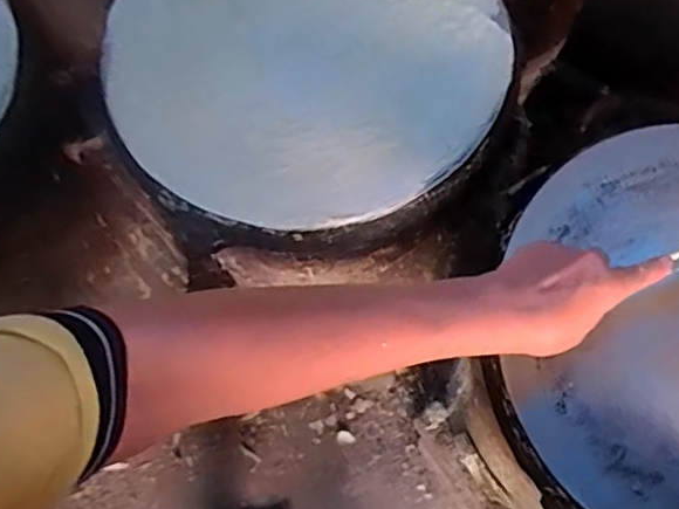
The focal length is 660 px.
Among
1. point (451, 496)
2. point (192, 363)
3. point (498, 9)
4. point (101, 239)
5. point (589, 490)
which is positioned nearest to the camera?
point (192, 363)

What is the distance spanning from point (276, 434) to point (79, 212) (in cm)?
68.4

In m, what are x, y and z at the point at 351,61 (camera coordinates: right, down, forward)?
(0.015, -0.176, 0.617)

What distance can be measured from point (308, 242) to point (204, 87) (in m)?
0.175

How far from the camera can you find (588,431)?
489mm

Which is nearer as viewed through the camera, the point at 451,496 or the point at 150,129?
the point at 150,129

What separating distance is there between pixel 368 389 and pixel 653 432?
2.770 feet

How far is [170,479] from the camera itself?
1.314 m

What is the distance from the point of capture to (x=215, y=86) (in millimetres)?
631

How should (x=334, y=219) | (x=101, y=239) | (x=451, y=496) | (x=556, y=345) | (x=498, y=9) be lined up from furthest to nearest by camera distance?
(x=451, y=496) → (x=101, y=239) → (x=498, y=9) → (x=334, y=219) → (x=556, y=345)

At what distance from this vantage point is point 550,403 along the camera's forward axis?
19.56 inches

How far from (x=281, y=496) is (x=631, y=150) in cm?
96.4

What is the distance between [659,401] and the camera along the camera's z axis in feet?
1.598

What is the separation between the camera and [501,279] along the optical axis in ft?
1.355

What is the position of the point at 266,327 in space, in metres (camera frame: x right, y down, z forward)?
(-0.036, 0.039, 0.358)

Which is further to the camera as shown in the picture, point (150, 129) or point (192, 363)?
point (150, 129)

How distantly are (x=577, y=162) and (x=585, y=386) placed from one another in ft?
0.643

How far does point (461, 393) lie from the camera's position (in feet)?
2.546

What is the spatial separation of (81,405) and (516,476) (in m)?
0.505

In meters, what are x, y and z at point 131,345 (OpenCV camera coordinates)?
(-0.095, 0.043, 0.329)

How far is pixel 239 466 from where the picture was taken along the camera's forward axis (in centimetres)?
130.5

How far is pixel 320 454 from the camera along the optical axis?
4.246ft

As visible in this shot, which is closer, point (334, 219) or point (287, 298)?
point (287, 298)
